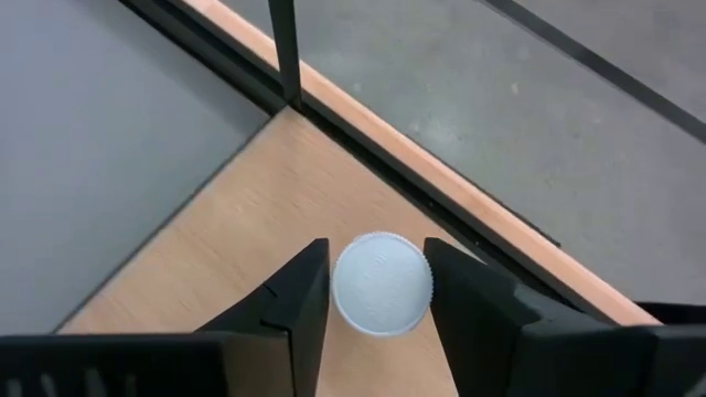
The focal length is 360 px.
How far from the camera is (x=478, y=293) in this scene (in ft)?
0.246

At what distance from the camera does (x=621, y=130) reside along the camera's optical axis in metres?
1.211

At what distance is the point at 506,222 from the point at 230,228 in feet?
0.491

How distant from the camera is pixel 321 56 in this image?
1.220 metres

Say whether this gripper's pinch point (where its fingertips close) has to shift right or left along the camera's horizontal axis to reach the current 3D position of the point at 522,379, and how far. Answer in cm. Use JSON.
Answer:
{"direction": "right", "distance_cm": 1.9}

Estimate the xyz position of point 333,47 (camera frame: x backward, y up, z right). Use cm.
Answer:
(-123.2, 51.7, -5.7)

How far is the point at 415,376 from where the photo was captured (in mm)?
141

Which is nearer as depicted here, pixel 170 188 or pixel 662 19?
pixel 170 188

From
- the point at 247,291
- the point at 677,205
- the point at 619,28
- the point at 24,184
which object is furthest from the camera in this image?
the point at 619,28

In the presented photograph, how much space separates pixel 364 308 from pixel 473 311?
2.6cm

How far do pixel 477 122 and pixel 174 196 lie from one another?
1.146 metres

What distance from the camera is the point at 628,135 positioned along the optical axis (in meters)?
1.209

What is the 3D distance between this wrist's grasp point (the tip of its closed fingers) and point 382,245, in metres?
0.018

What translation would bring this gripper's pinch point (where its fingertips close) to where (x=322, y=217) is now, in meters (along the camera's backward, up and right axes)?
(-0.047, 0.010, -0.023)

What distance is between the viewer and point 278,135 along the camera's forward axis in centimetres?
16.5

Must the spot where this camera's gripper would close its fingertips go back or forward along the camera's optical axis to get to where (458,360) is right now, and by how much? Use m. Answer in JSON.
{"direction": "back", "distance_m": 0.023}

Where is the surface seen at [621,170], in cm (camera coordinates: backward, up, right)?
(-117.2, 9.2, 89.6)

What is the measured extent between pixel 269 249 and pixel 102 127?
139mm

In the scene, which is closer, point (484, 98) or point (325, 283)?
point (325, 283)

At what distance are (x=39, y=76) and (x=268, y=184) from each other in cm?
17.4

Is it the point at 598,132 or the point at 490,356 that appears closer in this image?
the point at 490,356

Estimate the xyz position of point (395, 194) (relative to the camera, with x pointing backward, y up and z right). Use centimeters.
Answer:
(-16.1, 0.2, 2.0)

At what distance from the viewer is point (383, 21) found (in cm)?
127.4

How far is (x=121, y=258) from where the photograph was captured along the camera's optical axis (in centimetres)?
18.9

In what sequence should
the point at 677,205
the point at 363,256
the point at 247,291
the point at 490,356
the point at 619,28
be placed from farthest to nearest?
the point at 619,28
the point at 677,205
the point at 247,291
the point at 363,256
the point at 490,356

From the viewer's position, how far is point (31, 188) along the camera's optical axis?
0.642 feet

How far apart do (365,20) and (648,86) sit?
103.3cm
